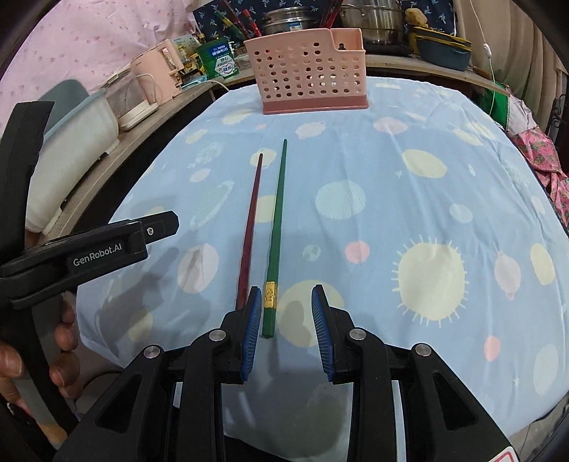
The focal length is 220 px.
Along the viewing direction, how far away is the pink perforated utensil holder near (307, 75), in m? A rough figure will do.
0.27 m.
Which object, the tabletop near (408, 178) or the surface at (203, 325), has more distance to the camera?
The tabletop near (408, 178).
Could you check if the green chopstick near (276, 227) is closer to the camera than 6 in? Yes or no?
No.
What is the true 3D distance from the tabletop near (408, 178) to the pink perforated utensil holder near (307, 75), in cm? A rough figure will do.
23 cm.
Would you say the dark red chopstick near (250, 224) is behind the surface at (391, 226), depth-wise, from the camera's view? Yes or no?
Yes.
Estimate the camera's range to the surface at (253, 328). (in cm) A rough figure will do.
9 cm.
